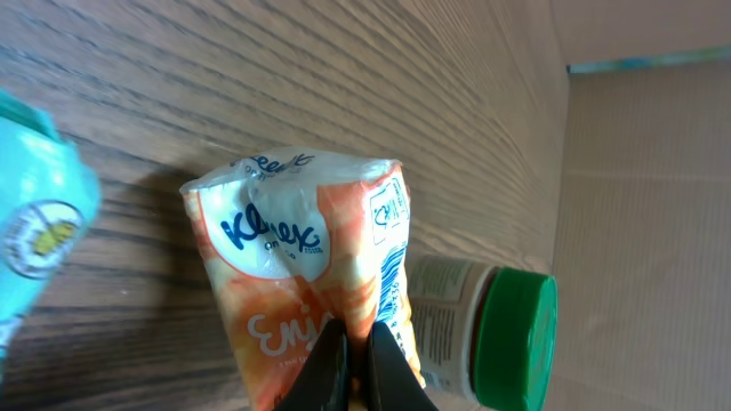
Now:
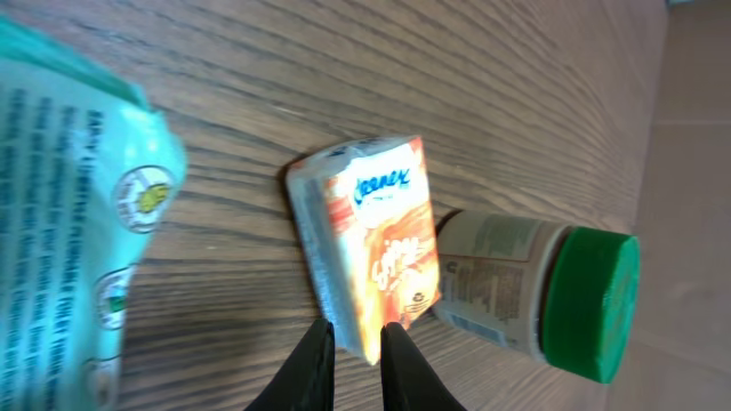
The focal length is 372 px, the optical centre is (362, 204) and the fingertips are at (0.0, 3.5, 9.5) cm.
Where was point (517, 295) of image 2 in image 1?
[450, 335]
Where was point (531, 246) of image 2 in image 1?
[462, 286]
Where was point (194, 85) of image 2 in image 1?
[118, 114]
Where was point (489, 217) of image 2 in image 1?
[423, 258]
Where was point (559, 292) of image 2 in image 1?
[488, 332]
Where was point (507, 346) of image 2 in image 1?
[441, 388]
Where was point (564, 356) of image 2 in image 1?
[494, 395]
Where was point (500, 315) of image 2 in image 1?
[434, 356]
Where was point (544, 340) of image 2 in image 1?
[475, 380]
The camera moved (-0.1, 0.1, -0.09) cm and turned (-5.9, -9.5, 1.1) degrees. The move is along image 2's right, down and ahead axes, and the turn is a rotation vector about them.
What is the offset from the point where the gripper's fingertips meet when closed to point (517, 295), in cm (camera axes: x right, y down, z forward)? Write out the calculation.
In image 1: (450, 335)
Lens distortion: small
Corrected for the turn = (450, 335) rotated by (5.9, 9.5, -1.1) degrees = (517, 297)
Parallax in y = 297 - 295 = 2 px, too small to triangulate
Estimated depth ≈ 15.9 cm
Right of the camera = (x - centre x) · depth / focal length = (517 - 362) · 15.9 / 372 = 6.6 cm
Down from the camera = (y - centre y) · depth / focal length = (295 - 204) · 15.9 / 372 = 3.9 cm
From the fingertips = (right, down, depth) - fingertips = (6.6, 3.9, 15.9) - (0.0, 3.5, 9.5) = (6.6, 0.4, 6.4) cm
Between the fingers? no
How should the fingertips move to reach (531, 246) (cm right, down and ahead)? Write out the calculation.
In image 1: (462, 286)
Lens distortion: small
Corrected for the turn = (462, 286) rotated by (5.9, 9.5, -1.1) degrees = (531, 248)
Parallax in y = 248 - 246 = 2 px, too small to triangulate
Estimated depth ≈ 16.4 cm
Right of the camera = (x - centre x) · depth / focal length = (531 - 362) · 16.4 / 372 = 7.5 cm
Down from the camera = (y - centre y) · depth / focal length = (246 - 204) · 16.4 / 372 = 1.9 cm
From the fingertips = (right, down, depth) - fingertips = (7.5, 1.9, 16.4) - (0.0, 3.5, 9.5) = (7.5, -1.6, 6.9) cm
Between the fingers? no
